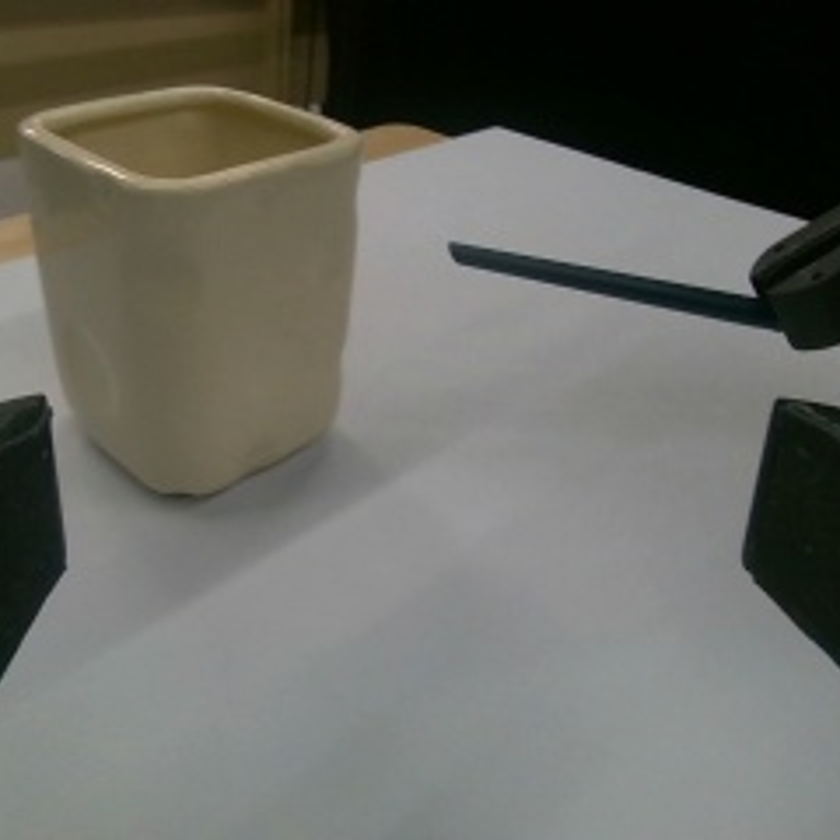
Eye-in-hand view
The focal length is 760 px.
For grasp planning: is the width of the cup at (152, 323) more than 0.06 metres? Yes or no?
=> yes
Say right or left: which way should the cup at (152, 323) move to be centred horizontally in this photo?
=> right
